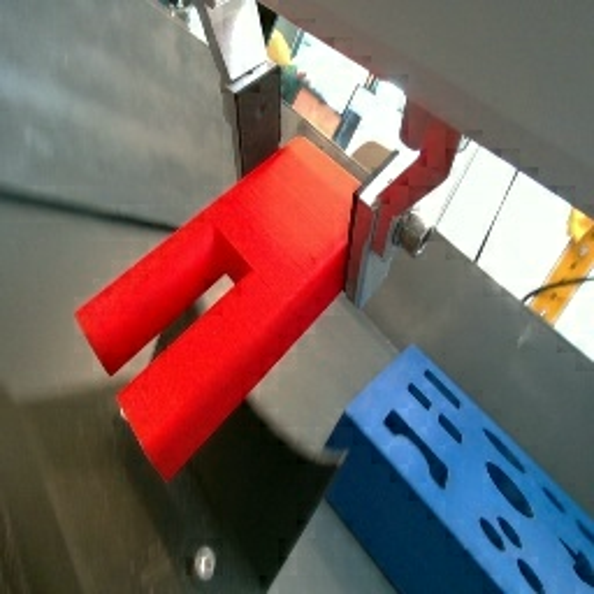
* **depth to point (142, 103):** 388 millimeters.
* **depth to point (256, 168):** 140 millimeters.
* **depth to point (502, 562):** 218 millimeters.
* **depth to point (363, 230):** 109 millimeters.
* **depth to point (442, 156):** 91 millimeters.
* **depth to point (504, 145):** 66 millimeters.
